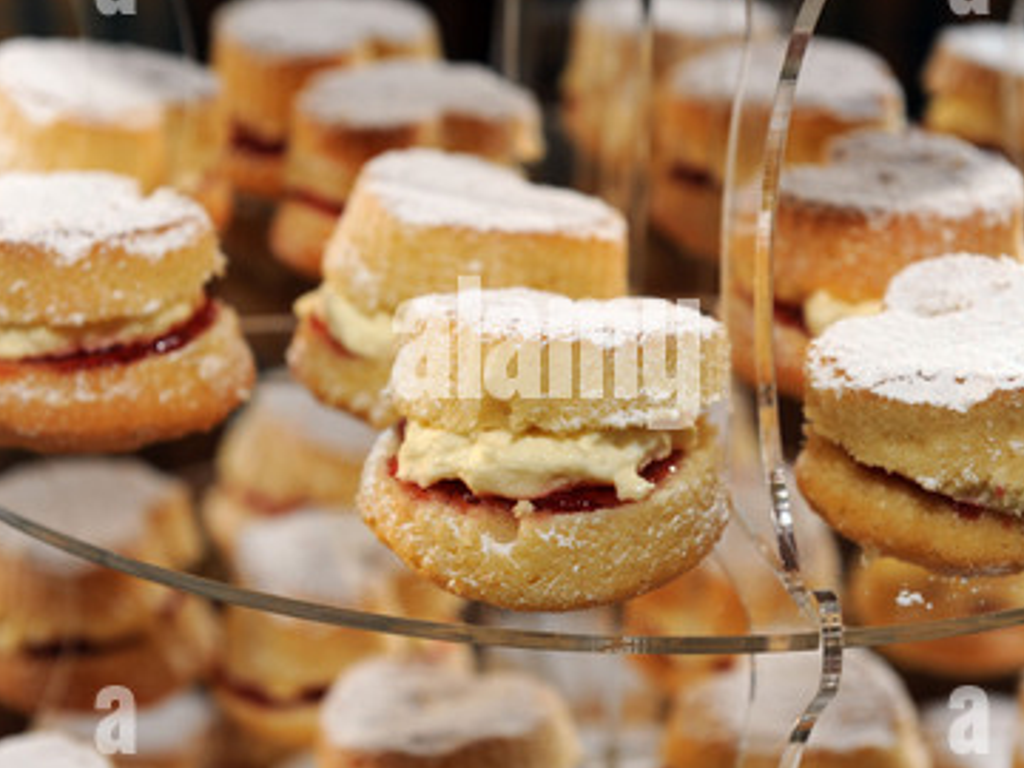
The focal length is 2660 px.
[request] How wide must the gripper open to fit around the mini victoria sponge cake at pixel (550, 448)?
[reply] 5.7 cm
